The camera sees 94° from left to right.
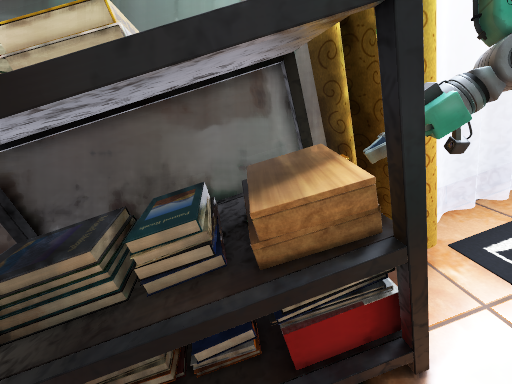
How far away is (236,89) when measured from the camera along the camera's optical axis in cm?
61.3

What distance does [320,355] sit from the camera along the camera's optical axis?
441 millimetres

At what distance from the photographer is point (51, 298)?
0.384m

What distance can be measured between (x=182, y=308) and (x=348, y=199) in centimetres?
28.6

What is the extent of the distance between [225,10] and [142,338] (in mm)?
390

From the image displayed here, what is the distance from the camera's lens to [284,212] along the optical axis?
1.114 feet

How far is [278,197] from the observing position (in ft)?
1.170

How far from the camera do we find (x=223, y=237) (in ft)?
1.626

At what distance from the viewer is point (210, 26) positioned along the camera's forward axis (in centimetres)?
20.6

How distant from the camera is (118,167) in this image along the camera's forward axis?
630mm

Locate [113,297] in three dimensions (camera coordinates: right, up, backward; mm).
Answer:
(-236, -175, -398)

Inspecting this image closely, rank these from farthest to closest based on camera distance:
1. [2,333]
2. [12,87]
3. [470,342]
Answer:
[470,342] → [2,333] → [12,87]

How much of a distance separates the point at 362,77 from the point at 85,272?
64.4 centimetres

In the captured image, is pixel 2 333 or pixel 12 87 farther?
pixel 2 333

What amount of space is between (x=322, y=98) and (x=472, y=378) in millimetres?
614

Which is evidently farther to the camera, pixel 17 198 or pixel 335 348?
pixel 17 198

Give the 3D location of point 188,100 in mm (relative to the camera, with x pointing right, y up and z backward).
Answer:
(-169, 230, -603)

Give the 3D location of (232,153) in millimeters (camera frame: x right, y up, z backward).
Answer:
(-65, 107, -667)

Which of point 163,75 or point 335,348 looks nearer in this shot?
point 163,75

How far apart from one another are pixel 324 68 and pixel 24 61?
0.492 m

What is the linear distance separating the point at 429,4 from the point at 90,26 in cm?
53.7

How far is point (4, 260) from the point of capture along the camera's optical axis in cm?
44.5

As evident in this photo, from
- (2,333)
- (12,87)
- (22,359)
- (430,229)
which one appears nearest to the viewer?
(12,87)
